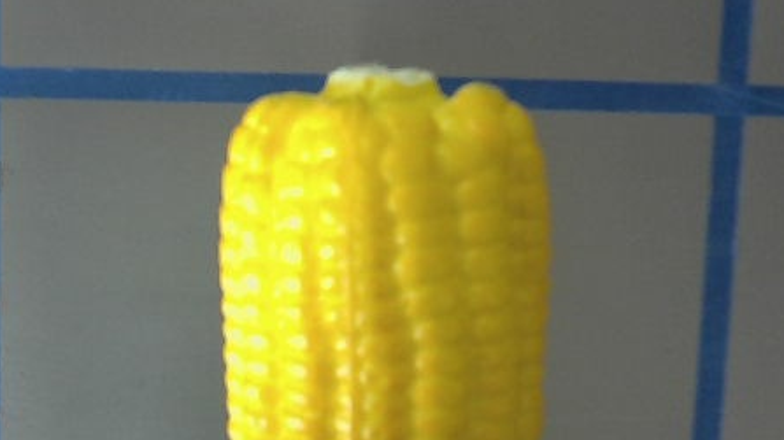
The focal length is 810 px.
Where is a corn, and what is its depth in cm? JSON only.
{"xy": [386, 204], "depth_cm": 11.0}
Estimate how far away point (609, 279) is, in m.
0.26
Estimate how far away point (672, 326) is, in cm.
25.8
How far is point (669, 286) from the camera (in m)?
0.26
